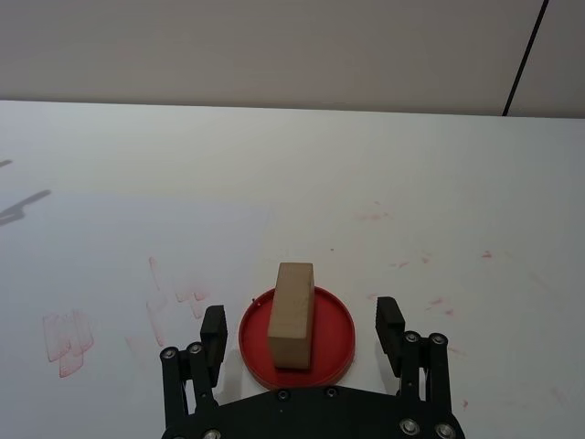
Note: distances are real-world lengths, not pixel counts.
- What's the spatial distance between the point at (126, 120) and the point at (113, 167)?
- Approximately 98 millimeters.
- closer one? the point at (541, 293) / the bare counter at (410, 164)
- Looks like the point at (541, 293).
- Find a stamp. Give the pixel, then the depth in mm.
- (291, 314), 181 millimeters
- Find the round red dish. Give the pixel, then the depth in mm.
- (251, 333), 210 millimeters
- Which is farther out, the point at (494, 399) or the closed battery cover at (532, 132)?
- I'd need a view that shows the closed battery cover, and this one doesn't.
- Give me the depth of the paper at (118, 255).
- It's about 269 millimeters away.
- Which is the more distant of the point at (22, 337) and the point at (285, 29)?
- Looks like the point at (285, 29).
